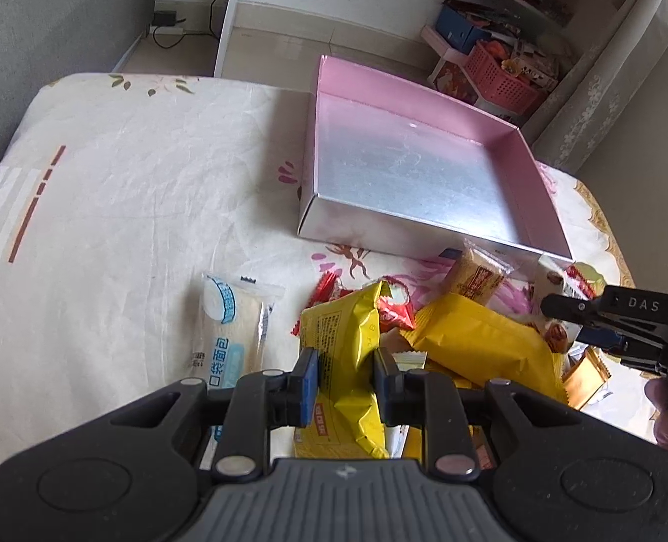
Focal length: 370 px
### Estimate how far from the lens point x=163, y=83 is. I need it in millimetres. Roughly is fine. Number only.
293

### Who is nearer to the camera, point x=361, y=20 or point x=198, y=110?
point x=198, y=110

### Estimate depth: point x=517, y=493. I need it in millimetres. Roughly is fine. Number only.
48

### Tell me the distance from the camera to point x=301, y=250. I need it in millimetres. Roughly is fine. Number only.
258

### What's the depth of point x=159, y=364 in this frame in millimetres? Roughly is fine. Number only.
189

### what depth is point x=70, y=97 at
I need it in millimetres. Roughly is fine. Number only.
253

